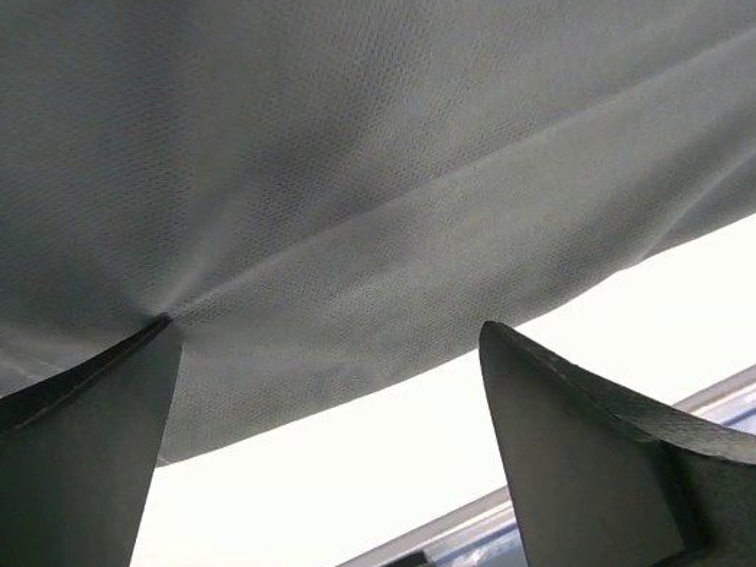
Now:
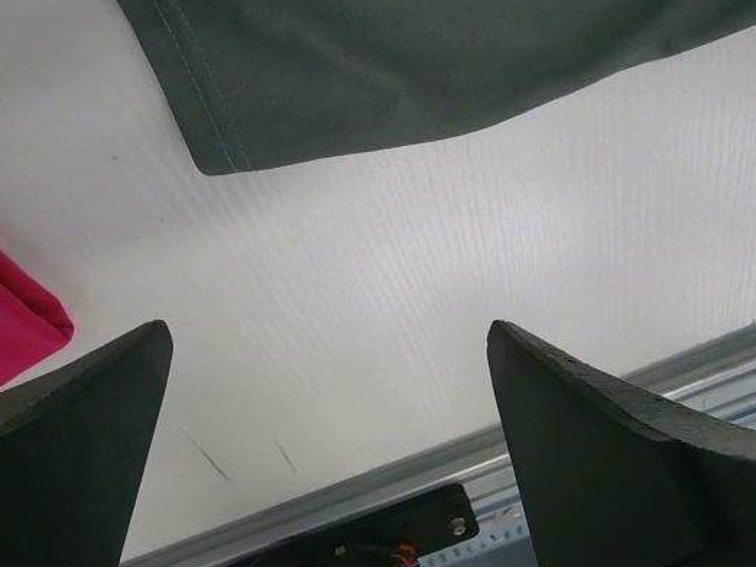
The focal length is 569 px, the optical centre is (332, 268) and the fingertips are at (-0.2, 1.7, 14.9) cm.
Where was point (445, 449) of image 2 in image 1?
[408, 535]
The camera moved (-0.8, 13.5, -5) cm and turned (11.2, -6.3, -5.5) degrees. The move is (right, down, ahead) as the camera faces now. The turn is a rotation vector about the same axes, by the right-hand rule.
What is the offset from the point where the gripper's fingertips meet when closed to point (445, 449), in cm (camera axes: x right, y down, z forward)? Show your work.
In image 1: (408, 535)
Lens distortion: small
With the camera's turn undone = (408, 535) rotated by (-11.2, 6.3, 5.5) degrees = (451, 705)
Shift in y = 705 - 449 = 256 px
Pixels from centre = 705 - 268 = 437 px
Depth = (focal length × move down - pixels from centre × move ahead) / shift = (569 × 13.5 - 437 × (-5)) / 256 = (7681.5 - (-2185)) / 256 = 9866.5 / 256 = 38.5 cm
Right of the camera = (x - centre x) × depth / focal length = (445 - 332) × 38.5 / 569 = 7.6 cm
Down from the camera = (y - centre y) × depth / focal length = (449 - 268) × 38.5 / 569 = 12.2 cm
Offset = (right, down, depth) - fingertips = (7.6, 12.2, 38.5) - (-0.2, 1.7, 14.9) = (7.8, 10.5, 23.6) cm
Between the fingers? no
